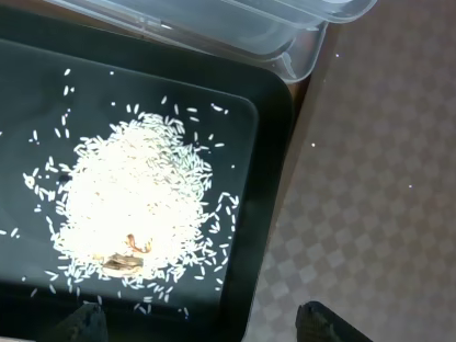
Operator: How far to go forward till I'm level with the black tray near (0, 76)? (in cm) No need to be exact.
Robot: Estimated 17 centimeters.
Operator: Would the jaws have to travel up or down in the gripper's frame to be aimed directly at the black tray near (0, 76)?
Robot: You'd move up.
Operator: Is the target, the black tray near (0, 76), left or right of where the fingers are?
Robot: Easy: left.
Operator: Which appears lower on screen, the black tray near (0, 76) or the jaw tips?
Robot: In the image, the jaw tips appear lower than the black tray near (0, 76).
